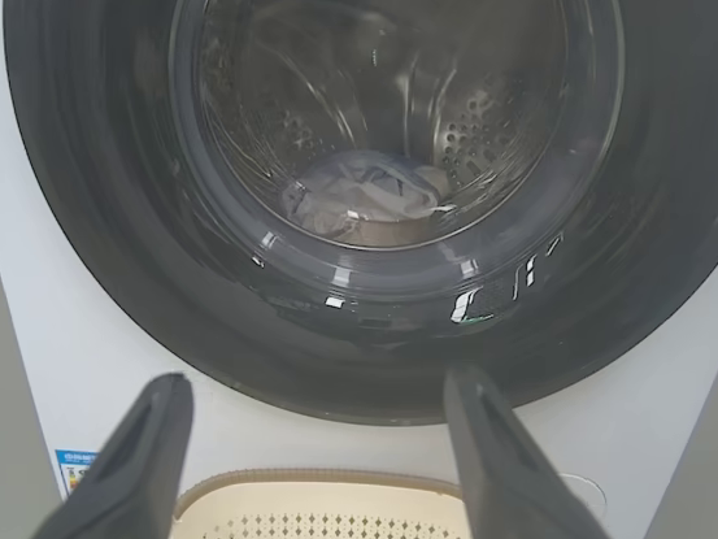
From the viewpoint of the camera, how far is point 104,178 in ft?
1.35

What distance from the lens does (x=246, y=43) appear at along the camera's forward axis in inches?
17.04

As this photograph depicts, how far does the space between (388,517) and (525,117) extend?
35.4 cm

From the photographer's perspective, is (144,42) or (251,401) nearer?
(144,42)

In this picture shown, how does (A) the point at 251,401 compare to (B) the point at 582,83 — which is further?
(A) the point at 251,401

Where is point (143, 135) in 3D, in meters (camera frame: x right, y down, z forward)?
(-0.143, -0.089, 0.415)

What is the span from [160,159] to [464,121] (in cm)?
22.0

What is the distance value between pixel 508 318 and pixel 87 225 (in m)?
0.30

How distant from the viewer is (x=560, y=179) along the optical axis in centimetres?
45.4

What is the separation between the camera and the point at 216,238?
453mm

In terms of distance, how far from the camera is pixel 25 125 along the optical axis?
0.39 m

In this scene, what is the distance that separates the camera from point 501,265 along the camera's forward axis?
1.555 ft

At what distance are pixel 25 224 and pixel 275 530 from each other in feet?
1.09

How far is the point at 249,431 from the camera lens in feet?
1.77

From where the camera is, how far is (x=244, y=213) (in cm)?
47.1

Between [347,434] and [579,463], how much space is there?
0.676 ft

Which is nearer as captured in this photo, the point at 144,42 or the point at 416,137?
the point at 144,42

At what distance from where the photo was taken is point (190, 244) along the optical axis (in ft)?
1.45

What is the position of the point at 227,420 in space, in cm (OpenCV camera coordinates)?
(-11.1, 12.9, 53.3)

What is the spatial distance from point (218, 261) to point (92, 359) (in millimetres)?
147

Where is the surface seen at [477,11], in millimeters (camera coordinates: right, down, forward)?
(78, -171, 420)
